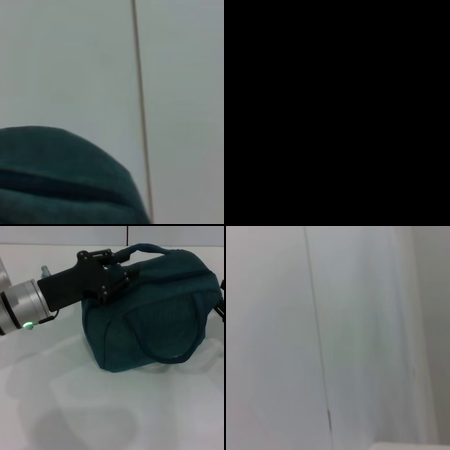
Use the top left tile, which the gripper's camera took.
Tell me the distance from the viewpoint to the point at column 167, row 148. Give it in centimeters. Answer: ~47 cm
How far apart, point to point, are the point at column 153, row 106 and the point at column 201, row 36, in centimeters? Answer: ~8 cm
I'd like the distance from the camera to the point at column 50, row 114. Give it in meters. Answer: ~0.53 m
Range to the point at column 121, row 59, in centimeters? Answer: ~48 cm
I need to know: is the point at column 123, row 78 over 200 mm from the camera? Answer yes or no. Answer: yes
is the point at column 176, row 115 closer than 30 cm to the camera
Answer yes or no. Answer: no
